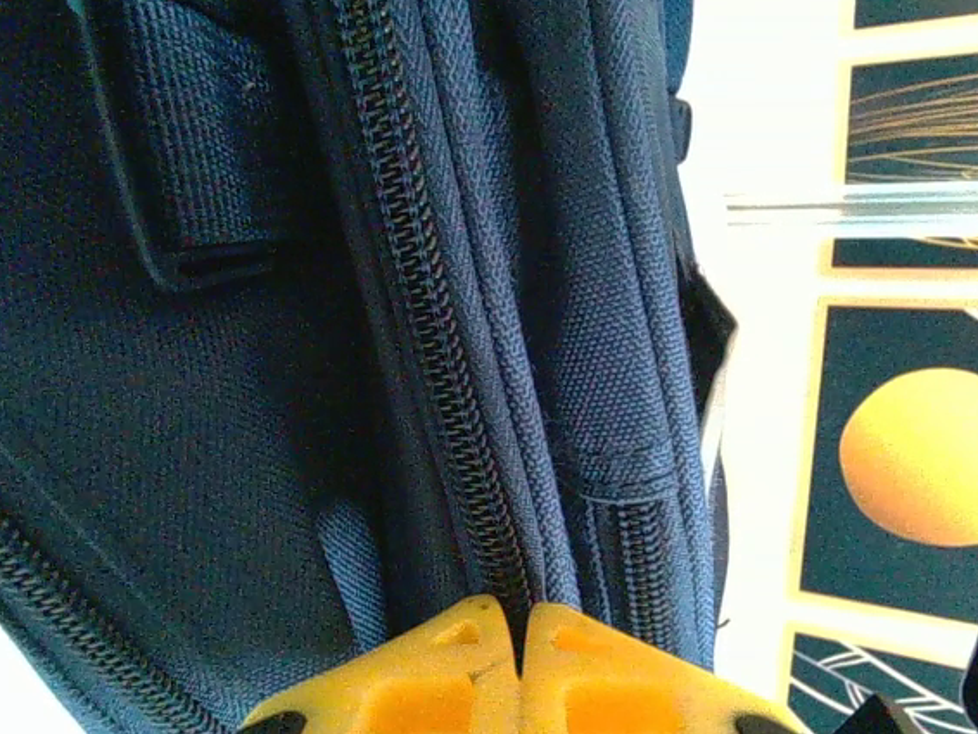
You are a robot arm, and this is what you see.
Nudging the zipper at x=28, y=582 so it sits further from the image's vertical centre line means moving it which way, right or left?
Left.
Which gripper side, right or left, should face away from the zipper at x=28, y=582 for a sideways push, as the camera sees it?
Right.
